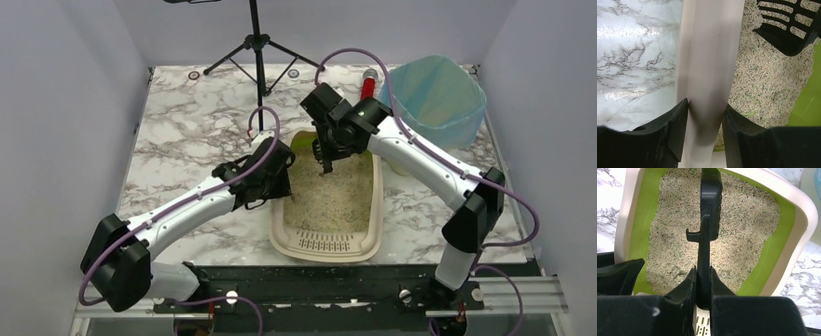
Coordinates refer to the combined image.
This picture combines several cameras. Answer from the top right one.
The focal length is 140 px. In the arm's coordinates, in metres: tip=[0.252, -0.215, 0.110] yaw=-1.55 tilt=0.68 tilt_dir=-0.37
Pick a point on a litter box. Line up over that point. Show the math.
Litter box: at (709, 52)
Spot straight below the gripper: (704, 102)
Offset right in the image ~ -0.004 m
Offset up in the image ~ 0.053 m
Image right, in the arm's axes = (cos(yaw), sin(yaw)) = (cos(-1.55), sin(-1.55)) = (0.021, -1.000)
Image up, in the arm's axes = (-sin(yaw), cos(yaw)) = (1.000, 0.021)
Move = offset right * image right + offset up * image up = -0.004 * (0.021, -1.000) + 0.053 * (1.000, 0.021) = (0.053, 0.005) m
Goal = tip + move = (0.252, -0.215) + (0.053, 0.005) = (0.305, -0.210) m
Distance to move = sqrt(0.053**2 + 0.005**2) = 0.053 m
Lined up before moving (within 0.02 m)? 0.053 >= 0.02, so no
